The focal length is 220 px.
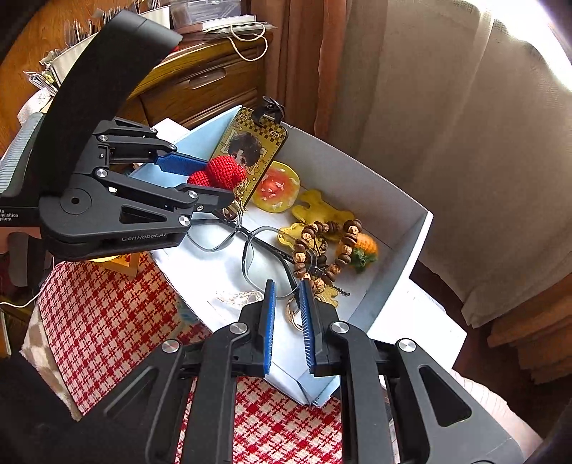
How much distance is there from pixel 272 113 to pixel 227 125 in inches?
2.37

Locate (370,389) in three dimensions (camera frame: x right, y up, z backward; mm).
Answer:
(25, -46, -48)

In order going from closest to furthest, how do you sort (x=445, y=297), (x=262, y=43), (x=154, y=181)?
(x=154, y=181) < (x=262, y=43) < (x=445, y=297)

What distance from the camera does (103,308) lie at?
0.252 metres

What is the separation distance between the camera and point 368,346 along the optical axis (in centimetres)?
6.6

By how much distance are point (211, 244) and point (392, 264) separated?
15.3 centimetres

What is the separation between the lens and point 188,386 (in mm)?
62

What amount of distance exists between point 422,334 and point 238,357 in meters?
0.169

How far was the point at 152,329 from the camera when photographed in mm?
247

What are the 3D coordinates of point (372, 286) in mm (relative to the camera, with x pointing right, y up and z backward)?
(73, -45, -171)

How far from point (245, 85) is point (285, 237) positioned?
0.575 m

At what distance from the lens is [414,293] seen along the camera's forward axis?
0.174 m

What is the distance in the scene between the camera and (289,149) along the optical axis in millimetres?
201

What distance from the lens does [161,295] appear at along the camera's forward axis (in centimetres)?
27.4

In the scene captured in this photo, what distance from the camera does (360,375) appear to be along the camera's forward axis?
5.4 cm

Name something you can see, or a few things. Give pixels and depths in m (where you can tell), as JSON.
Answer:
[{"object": "wooden dresser", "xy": [200, 85], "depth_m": 0.433}, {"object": "orange knitted charm", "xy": [363, 249], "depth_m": 0.164}, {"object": "round orange charm", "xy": [277, 185], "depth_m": 0.200}, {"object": "red-checked cloth", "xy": [107, 321], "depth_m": 0.243}, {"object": "wooden bead bracelet", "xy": [324, 249]}]

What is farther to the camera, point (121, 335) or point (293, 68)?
point (293, 68)

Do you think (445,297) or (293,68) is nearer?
(293,68)
